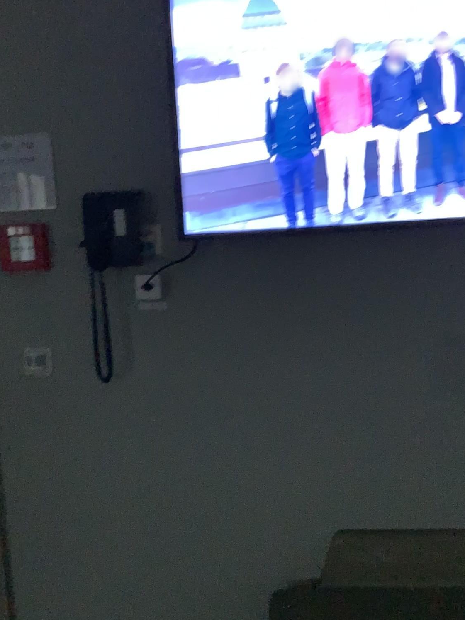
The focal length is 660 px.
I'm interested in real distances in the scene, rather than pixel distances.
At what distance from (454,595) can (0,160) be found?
69.2 inches

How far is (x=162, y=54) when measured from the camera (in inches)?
72.5

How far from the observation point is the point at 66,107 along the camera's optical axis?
1.88 m

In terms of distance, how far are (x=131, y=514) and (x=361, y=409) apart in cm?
76

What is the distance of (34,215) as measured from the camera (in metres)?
1.92

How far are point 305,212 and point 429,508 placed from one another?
3.00 ft

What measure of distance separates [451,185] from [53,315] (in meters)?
1.17

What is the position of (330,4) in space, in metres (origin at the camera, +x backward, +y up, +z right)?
(-1.72, 0.78, 0.25)

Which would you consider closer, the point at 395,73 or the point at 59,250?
the point at 395,73

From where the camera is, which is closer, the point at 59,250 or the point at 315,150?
the point at 315,150

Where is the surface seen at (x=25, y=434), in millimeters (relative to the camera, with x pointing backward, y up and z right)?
(-2005, -376, -629)

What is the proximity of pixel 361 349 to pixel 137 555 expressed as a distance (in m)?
0.92

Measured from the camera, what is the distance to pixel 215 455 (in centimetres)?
195

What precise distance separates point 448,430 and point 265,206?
810 mm

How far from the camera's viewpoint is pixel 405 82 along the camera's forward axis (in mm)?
1722

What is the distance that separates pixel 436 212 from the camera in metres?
1.76

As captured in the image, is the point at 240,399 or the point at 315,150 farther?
the point at 240,399

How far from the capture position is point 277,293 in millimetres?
1882

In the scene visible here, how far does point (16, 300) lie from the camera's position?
196cm

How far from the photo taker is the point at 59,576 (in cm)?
205

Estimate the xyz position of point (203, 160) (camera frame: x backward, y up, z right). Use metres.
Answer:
(-1.80, 0.40, -0.08)
